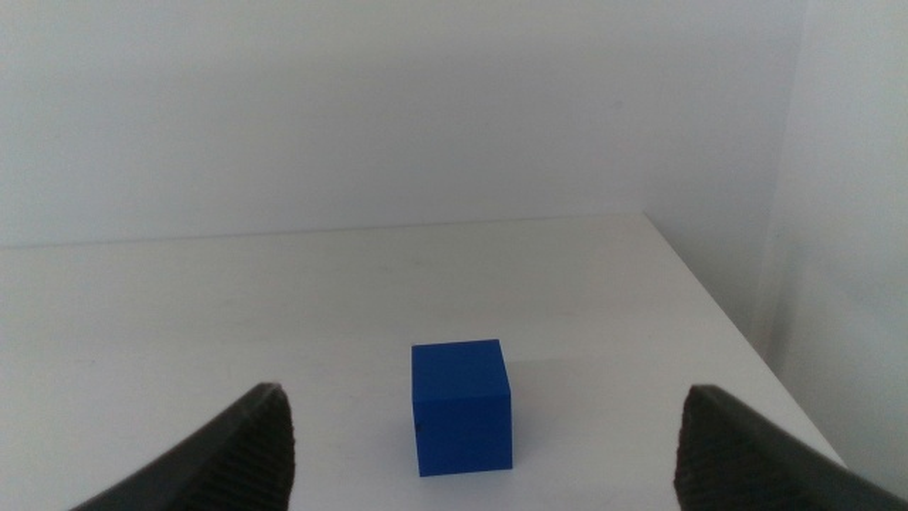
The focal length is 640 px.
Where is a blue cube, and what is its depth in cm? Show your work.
Location: (461, 389)
Opposite edges: (456, 343), (468, 472)
Apparent span = √((468 − 456)² + (472 − 343)²) = 130 px
Actual span ≈ 6.8 cm
Distance from the camera = focal length × actual span / apparent span = 640 × 6.8 / 130 = 33.5 cm
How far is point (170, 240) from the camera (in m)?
0.673
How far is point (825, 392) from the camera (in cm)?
56.8
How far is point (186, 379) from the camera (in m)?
0.431
